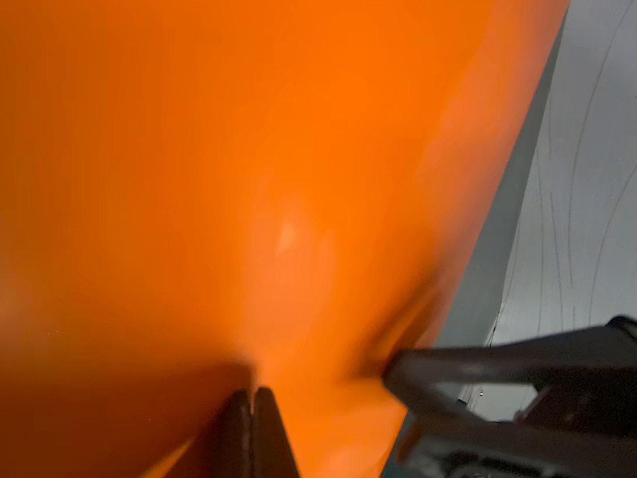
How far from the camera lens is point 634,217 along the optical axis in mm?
508

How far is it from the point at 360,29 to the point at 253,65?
0.069 feet

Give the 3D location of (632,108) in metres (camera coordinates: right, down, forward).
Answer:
(0.330, -0.136, 0.475)

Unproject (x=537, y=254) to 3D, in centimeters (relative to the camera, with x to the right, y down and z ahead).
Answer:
(27.7, 1.4, 57.1)

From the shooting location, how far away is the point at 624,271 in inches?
20.95

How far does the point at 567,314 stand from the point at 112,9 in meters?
0.65

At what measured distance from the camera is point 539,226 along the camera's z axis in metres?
0.56

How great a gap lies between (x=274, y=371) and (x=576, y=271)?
55.5 centimetres

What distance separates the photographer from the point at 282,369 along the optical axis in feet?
0.36

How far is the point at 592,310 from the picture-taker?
22.20 inches

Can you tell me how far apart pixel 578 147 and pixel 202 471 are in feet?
1.80

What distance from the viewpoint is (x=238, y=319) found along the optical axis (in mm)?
88

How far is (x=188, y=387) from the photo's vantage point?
84 mm

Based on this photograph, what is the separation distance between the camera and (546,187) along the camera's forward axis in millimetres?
539

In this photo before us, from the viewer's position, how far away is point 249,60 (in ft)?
0.17

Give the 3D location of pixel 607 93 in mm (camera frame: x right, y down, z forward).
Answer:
(311, -154, 479)

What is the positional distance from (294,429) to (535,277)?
53.8 cm
